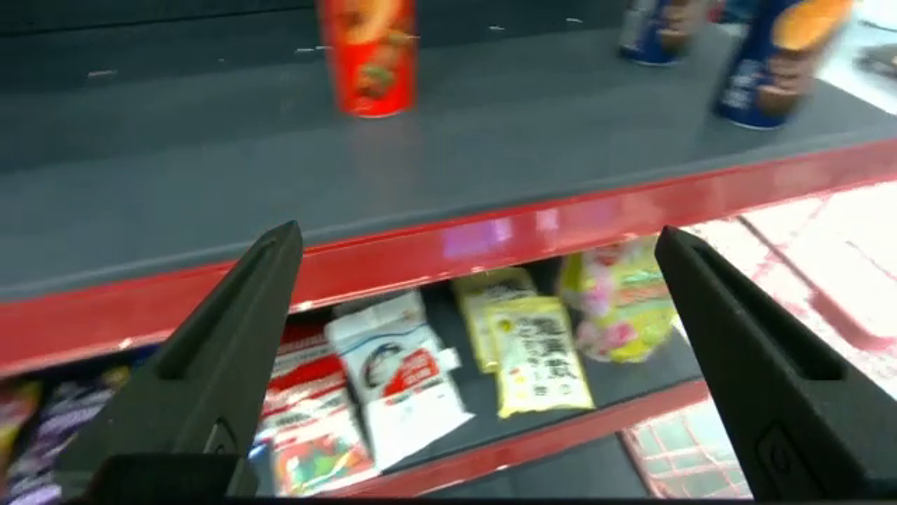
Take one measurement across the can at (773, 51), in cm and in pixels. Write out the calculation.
Actual span ≈ 5.7 cm
Edge pixels: (745, 36), (813, 72)
Apparent span = sqrt((813 - 745)^2 + (72 - 36)^2) = 77 px
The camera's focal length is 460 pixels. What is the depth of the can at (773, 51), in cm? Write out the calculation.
Depth = focal length * actual span / apparent span = 460 * 5.7 / 77 = 34.1 cm
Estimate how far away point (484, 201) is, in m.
0.312
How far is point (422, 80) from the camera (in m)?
0.460
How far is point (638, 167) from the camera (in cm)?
34.0
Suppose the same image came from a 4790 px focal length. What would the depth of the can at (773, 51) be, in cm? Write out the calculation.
Depth = focal length * actual span / apparent span = 4790 * 5.7 / 77 = 354.6 cm
